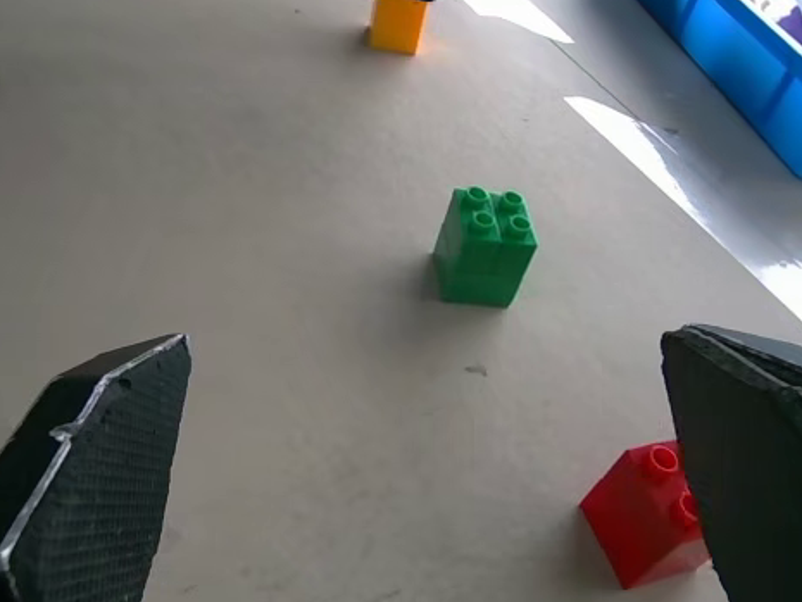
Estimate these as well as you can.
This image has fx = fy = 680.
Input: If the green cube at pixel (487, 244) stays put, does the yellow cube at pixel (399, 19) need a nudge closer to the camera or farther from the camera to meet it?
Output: closer
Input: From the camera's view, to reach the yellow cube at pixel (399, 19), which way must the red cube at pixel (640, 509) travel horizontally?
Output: left
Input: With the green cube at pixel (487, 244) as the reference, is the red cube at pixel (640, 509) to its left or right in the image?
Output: right
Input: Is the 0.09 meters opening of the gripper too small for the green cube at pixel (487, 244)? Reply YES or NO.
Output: NO
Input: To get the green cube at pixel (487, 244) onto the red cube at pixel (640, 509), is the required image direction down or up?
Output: down
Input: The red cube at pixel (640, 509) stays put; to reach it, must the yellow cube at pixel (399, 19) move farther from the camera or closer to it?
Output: closer
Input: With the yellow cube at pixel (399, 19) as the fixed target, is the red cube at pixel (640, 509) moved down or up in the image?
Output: up
